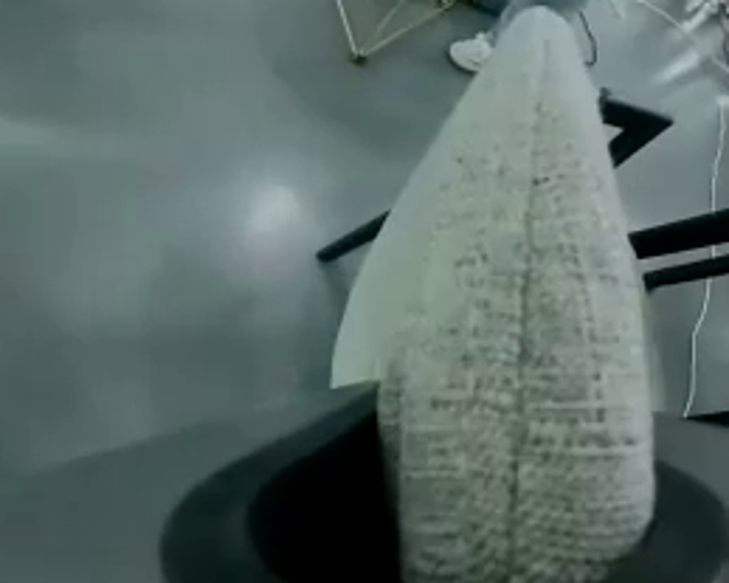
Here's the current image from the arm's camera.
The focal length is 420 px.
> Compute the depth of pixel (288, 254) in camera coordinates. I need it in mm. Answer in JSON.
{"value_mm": 830}
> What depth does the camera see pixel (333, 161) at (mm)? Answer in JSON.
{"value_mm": 886}
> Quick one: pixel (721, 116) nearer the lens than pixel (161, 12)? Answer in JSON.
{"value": false}
